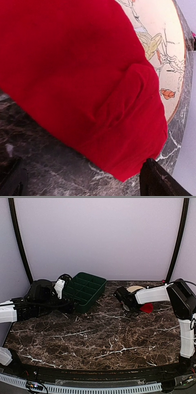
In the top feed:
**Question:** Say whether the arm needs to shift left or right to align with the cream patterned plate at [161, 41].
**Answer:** right

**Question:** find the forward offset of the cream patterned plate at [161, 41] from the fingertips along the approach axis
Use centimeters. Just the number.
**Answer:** 14.0

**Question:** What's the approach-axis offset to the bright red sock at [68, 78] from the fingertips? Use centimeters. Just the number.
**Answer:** 1.7

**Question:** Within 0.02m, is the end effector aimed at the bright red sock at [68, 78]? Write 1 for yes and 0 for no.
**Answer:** 0

